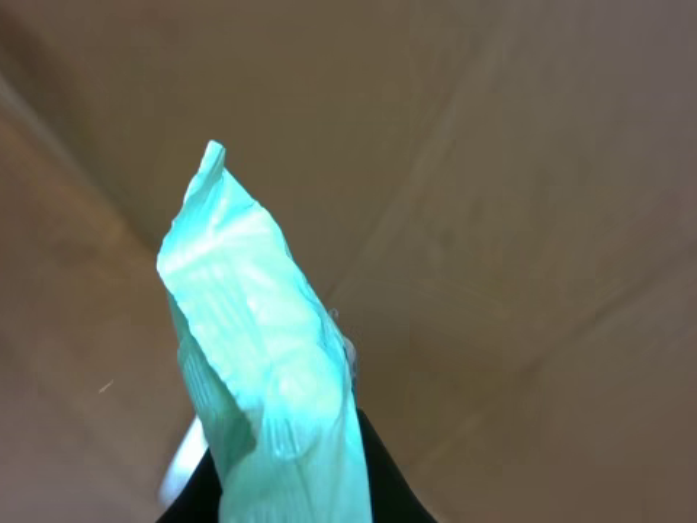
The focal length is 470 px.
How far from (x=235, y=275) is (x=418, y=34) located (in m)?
0.241

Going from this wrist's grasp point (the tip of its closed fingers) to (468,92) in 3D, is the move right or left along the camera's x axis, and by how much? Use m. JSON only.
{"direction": "right", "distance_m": 0.074}

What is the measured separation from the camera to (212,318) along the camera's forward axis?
2.66 inches

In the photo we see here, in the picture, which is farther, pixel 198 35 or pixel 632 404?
pixel 198 35

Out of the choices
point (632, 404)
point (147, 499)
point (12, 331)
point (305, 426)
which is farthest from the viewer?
point (12, 331)

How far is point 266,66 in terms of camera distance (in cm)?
33.6

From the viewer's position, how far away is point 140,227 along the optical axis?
20.17 inches

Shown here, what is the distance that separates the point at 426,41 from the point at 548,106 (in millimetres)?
76

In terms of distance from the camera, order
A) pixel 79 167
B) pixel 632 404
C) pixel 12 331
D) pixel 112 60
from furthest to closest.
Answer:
pixel 79 167, pixel 112 60, pixel 12 331, pixel 632 404

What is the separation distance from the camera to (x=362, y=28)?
0.930 feet

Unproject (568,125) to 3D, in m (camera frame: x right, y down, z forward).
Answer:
(0.111, -0.069, 0.248)

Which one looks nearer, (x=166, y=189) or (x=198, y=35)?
(x=198, y=35)

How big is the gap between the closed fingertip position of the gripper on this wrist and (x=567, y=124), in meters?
0.219

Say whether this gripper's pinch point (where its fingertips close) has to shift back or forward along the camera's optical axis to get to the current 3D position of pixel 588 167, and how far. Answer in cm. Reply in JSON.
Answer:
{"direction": "forward", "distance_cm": 15.6}

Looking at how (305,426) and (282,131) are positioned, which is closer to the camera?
(305,426)

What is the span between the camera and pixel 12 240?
0.444m

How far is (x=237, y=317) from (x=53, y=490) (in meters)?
0.362

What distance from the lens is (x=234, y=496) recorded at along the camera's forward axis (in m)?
0.060

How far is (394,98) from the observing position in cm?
29.3

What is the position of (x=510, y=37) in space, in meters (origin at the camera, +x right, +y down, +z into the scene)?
(0.081, -0.113, 0.243)

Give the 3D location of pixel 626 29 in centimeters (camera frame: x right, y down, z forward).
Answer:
(12.3, -10.3, 21.7)

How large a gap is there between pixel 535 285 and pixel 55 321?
0.398m

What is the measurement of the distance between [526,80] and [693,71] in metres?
0.068

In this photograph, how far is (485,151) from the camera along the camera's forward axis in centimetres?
27.7

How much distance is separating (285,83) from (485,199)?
0.531 ft

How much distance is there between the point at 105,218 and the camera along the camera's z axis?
19.84 inches

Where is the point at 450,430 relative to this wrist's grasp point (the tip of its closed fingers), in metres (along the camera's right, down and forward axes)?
(0.091, 0.105, 0.301)
